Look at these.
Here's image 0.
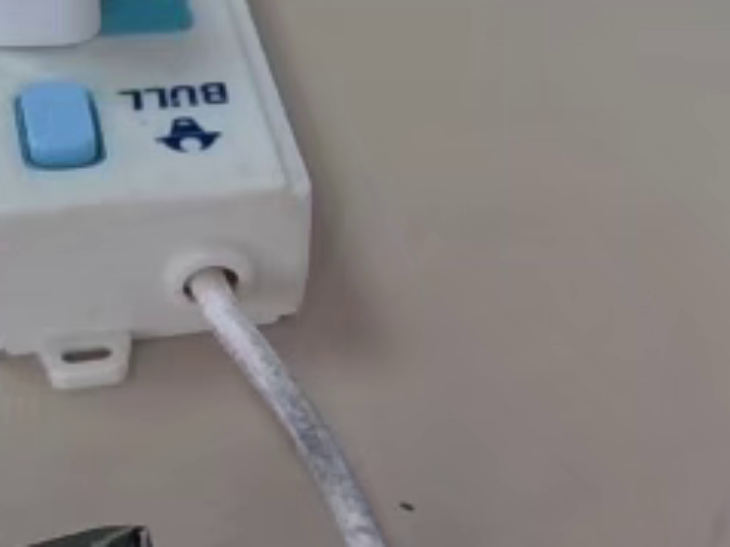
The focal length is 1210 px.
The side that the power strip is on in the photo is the left.
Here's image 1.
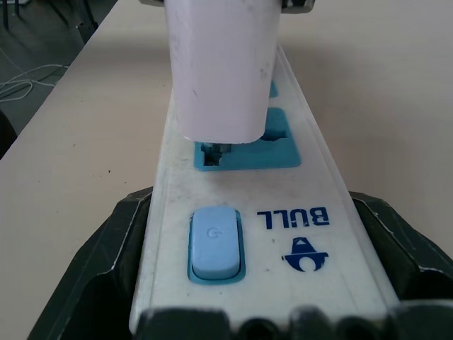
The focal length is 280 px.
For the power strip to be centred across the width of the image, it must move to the left.
